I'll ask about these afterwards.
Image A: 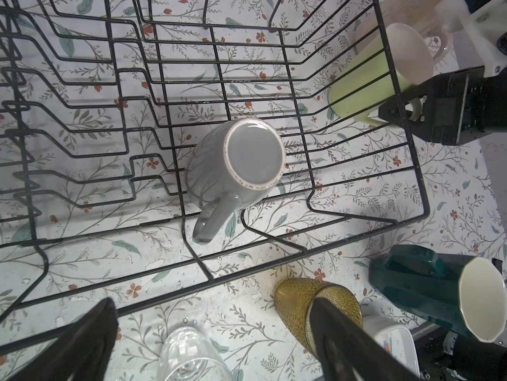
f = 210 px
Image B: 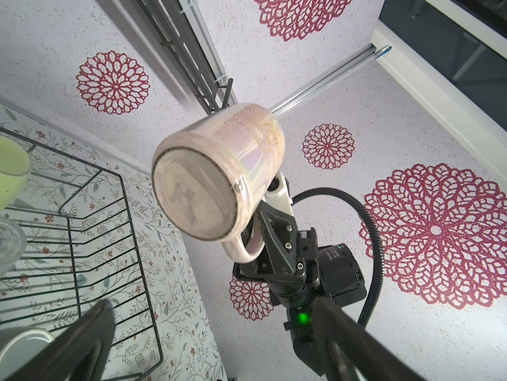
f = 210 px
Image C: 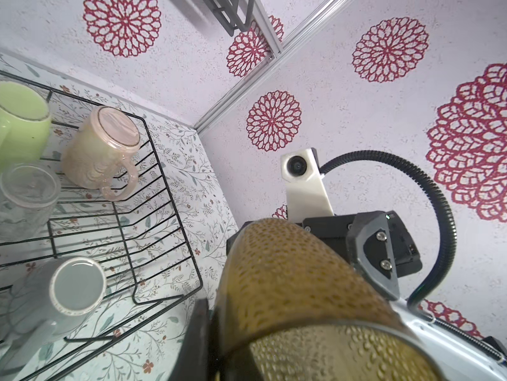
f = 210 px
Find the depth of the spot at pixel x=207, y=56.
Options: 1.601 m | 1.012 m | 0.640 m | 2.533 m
0.640 m
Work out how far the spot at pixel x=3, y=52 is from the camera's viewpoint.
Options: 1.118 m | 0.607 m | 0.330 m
0.330 m
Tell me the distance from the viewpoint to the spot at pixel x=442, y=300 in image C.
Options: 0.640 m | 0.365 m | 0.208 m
0.640 m
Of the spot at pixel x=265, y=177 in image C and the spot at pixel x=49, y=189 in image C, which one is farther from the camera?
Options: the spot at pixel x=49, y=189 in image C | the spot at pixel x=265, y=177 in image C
the spot at pixel x=265, y=177 in image C
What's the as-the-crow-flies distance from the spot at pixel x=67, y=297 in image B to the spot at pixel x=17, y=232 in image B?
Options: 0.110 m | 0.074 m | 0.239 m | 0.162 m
0.162 m
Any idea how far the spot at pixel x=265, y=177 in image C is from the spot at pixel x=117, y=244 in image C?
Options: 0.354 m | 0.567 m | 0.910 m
0.567 m
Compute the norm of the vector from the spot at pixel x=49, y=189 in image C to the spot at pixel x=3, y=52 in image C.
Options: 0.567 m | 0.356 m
0.356 m
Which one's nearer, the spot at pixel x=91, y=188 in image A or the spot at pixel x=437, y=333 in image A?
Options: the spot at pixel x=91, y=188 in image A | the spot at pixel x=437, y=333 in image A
the spot at pixel x=91, y=188 in image A
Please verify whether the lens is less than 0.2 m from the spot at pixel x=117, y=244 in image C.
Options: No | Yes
No
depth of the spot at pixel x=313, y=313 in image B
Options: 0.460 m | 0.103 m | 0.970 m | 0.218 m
0.103 m
